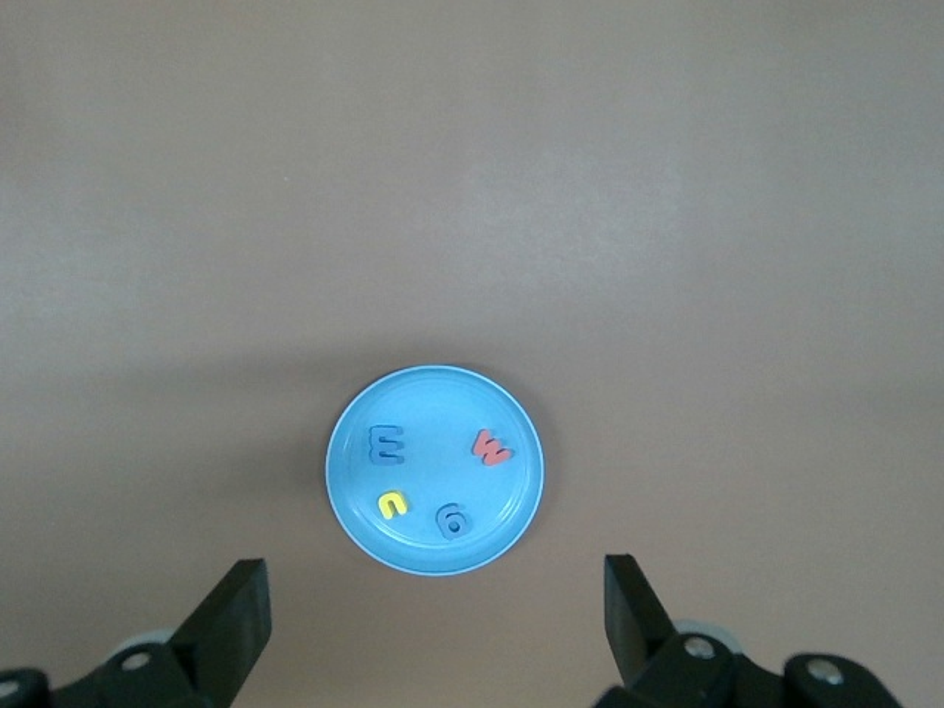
Measured side to side, is the blue plate larger than 99 mm? True or false? Answer: True.
What depth does the camera see the blue plate at? Reply in plain English. Answer: 536 mm, roughly.
